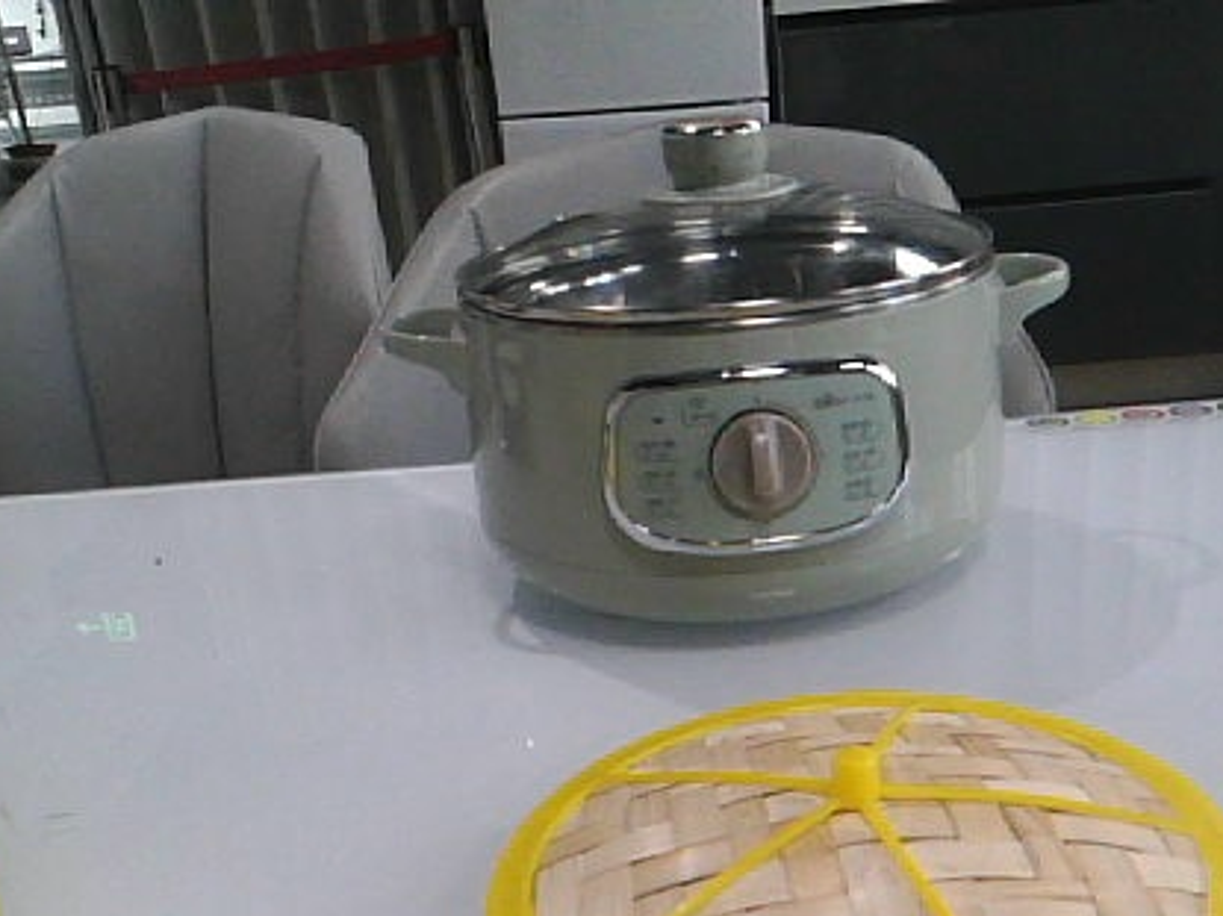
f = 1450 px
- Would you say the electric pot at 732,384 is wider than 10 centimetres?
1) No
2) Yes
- 2)
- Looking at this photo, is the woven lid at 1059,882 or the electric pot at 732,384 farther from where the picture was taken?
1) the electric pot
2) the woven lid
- 1)
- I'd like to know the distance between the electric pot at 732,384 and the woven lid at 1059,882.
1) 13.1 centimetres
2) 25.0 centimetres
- 2)
